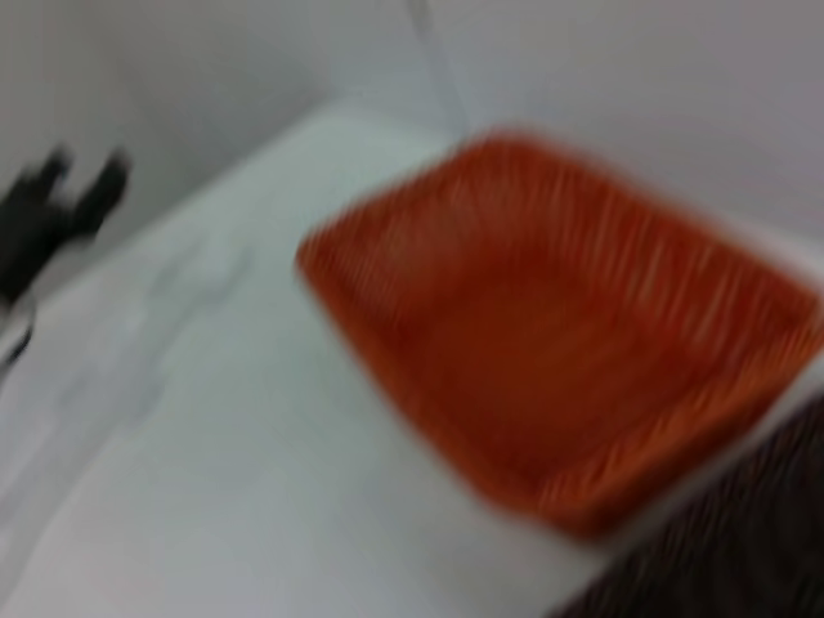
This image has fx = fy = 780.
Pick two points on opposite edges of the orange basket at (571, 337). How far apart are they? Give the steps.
Real size: about 20.5 cm
Edges: (411, 418), (684, 219)
Apparent size = sqrt((684 - 411)^2 + (418 - 219)^2) = 338 px
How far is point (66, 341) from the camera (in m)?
0.710
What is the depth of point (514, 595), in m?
0.416
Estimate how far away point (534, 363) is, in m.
0.521
